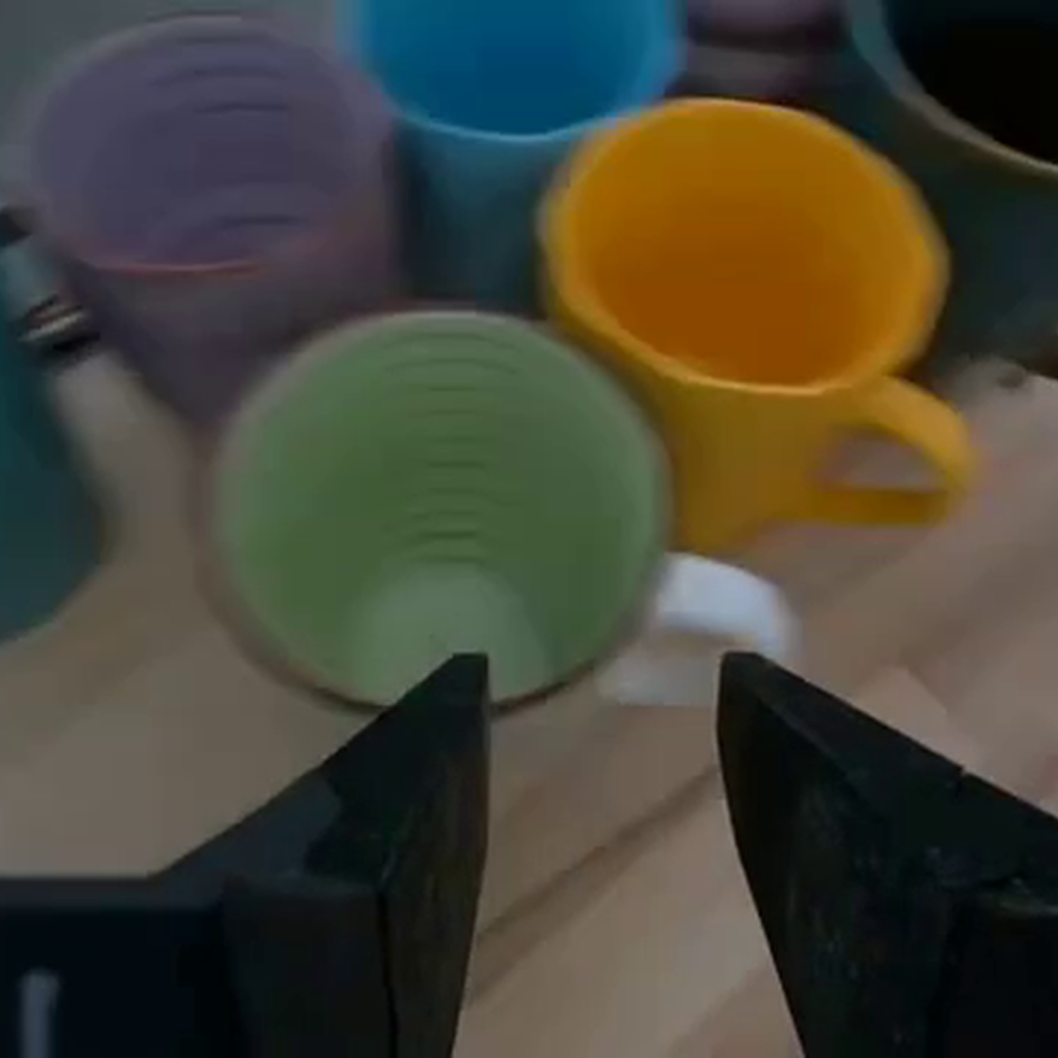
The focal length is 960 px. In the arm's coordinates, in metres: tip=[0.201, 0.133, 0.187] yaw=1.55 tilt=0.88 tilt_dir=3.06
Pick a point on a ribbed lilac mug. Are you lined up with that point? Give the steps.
Ribbed lilac mug: pixel (207, 136)
Going straight down, the gripper lands at: (520, 938)
Gap right in the picture: about -0.084 m
Gap up in the picture: about 0.156 m
Picture right, in the arm's axes = (cos(yaw), sin(yaw)) = (cos(1.55), sin(1.55)) = (0.021, 1.000)
Picture up, in the arm's axes = (-sin(yaw), cos(yaw)) = (-1.000, 0.021)
Move = gap right * picture right + gap up * picture up = -0.084 * (0.021, 1.000) + 0.156 * (-1.000, 0.021) = (-0.158, -0.081) m
New position = tip + move = (0.201, 0.133) + (-0.158, -0.081) = (0.043, 0.052) m
Length of the move = sqrt((-0.158)^2 + (-0.081)^2) = 0.178 m
Lined up (within 0.02 m)? 0.178 >= 0.02, so no
